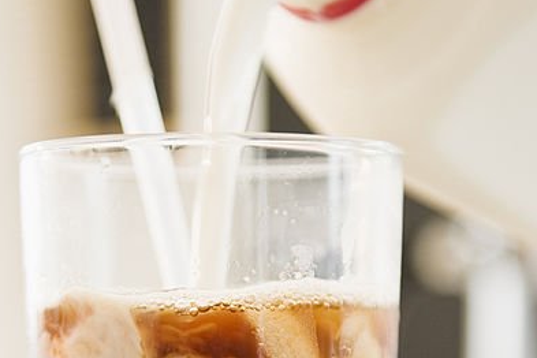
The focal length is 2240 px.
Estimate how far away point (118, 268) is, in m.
0.394
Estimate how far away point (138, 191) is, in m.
0.393
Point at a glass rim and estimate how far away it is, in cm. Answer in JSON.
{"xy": [216, 140], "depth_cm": 38.8}
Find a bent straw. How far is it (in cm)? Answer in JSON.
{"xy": [118, 32], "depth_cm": 41.5}
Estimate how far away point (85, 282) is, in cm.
39.5
